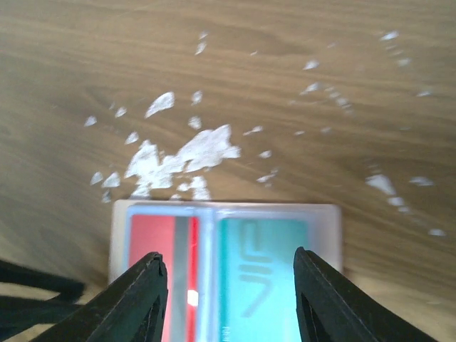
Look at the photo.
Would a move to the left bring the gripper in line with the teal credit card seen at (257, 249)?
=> No
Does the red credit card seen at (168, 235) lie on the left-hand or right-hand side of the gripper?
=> Left
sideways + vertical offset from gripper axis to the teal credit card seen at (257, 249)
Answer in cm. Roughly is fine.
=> 2 cm right and 4 cm down
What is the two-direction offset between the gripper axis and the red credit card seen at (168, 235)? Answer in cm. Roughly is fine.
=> 4 cm left and 5 cm down
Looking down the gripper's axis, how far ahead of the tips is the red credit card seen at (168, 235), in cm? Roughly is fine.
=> 8 cm
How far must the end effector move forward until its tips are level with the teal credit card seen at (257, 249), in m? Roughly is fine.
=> 0.05 m
